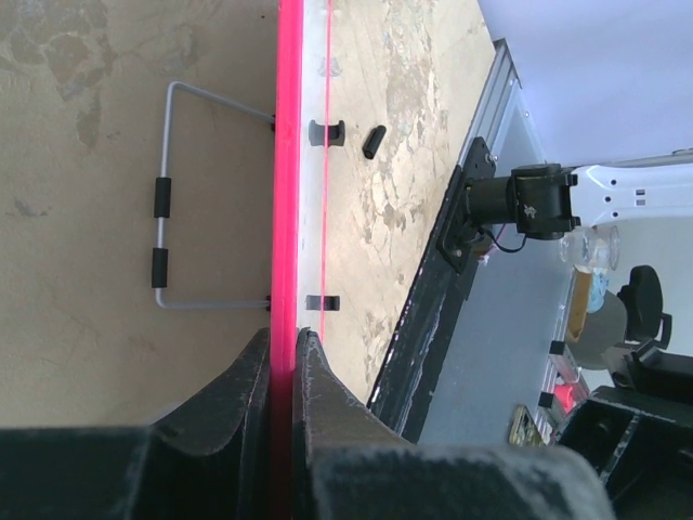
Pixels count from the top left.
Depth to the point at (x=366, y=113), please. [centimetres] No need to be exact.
It's 49 centimetres away.

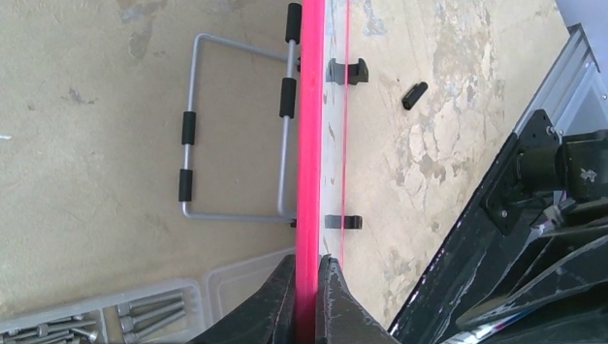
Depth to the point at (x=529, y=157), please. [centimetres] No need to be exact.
It's 55 centimetres away.

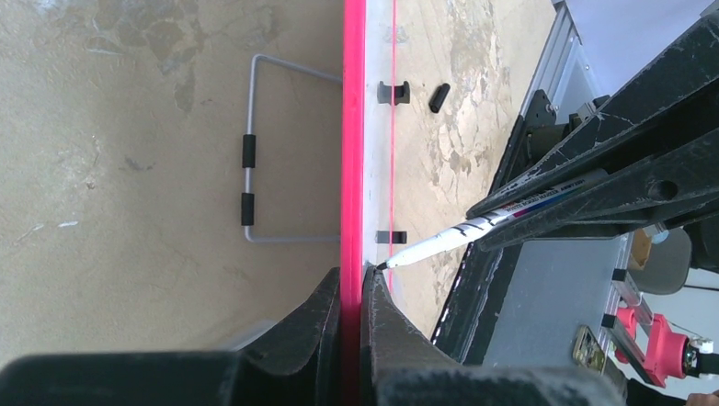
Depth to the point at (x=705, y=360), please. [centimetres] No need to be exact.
It's 90 centimetres away.

